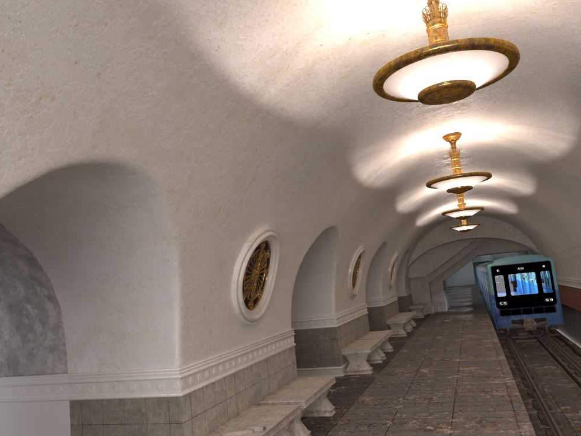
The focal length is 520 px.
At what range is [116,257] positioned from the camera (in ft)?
16.1

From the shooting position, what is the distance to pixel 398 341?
1499cm

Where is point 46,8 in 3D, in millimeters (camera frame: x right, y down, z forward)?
(-1175, -1007, 2511)

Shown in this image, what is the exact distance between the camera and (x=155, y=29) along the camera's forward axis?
3.09m

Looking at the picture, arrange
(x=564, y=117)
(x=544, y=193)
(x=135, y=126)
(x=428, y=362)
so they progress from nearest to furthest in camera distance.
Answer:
(x=135, y=126) < (x=564, y=117) < (x=428, y=362) < (x=544, y=193)

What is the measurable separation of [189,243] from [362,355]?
6.54 meters

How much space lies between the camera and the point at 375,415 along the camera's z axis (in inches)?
284

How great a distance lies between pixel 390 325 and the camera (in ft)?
52.9

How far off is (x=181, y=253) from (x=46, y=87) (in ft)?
7.47

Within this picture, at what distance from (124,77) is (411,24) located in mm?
2550

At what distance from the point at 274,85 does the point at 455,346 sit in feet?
33.5

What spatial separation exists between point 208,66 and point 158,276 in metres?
2.13

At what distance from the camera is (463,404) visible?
7293 mm

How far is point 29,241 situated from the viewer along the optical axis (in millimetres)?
4964

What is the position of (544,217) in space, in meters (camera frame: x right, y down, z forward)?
(7.15, -0.02, 14.59)

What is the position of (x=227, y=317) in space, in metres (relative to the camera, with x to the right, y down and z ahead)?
(-0.72, 1.13, 5.91)

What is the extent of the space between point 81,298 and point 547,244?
16.6 metres

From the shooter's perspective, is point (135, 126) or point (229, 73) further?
point (229, 73)

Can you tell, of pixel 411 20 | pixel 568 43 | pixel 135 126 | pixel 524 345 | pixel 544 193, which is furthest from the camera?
pixel 524 345

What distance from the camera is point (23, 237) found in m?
4.92

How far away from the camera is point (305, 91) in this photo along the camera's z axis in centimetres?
492

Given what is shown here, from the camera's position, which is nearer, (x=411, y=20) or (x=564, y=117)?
(x=411, y=20)

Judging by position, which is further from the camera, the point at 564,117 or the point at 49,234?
the point at 564,117
